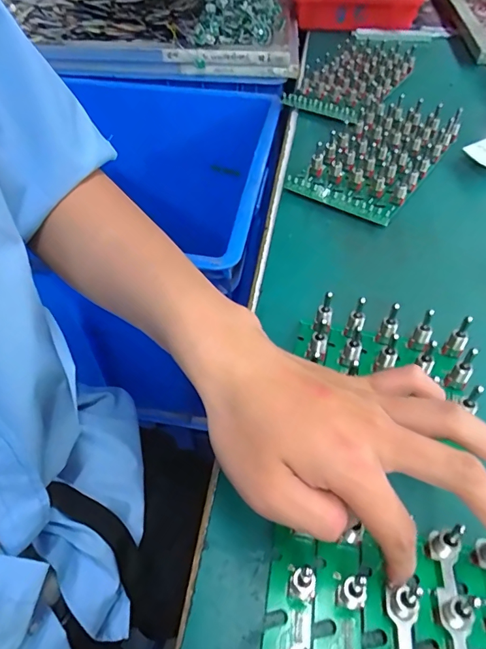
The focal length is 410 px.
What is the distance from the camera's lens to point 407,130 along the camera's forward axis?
1.800ft

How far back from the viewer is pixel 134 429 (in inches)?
16.77

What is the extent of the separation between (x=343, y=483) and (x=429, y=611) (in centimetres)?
10.3

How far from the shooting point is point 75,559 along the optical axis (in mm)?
334

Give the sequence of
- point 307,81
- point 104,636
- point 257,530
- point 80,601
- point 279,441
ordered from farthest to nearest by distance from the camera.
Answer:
point 307,81
point 104,636
point 80,601
point 257,530
point 279,441

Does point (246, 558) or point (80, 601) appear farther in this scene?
point (80, 601)

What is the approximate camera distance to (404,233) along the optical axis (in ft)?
1.38

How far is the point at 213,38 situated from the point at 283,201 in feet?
1.35

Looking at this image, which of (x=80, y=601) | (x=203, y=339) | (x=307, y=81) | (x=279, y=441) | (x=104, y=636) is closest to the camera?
(x=279, y=441)

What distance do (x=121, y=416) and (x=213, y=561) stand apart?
0.740 feet

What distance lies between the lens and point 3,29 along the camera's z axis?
0.23 metres

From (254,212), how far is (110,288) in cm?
24.2

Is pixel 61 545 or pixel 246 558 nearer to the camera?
pixel 246 558

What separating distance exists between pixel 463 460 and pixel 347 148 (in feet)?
1.33

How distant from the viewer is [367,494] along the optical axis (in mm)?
186

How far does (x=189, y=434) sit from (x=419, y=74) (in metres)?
0.76

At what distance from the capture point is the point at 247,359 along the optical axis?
218 millimetres

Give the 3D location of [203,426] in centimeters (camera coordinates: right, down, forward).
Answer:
(-6.5, 16.9, 68.4)

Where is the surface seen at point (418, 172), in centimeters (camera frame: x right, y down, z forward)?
(19.9, -17.2, 46.9)

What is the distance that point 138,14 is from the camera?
0.77m

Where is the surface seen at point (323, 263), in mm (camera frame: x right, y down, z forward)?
(87, -66, 451)

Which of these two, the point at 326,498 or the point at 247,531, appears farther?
the point at 247,531

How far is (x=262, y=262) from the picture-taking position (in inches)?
15.96
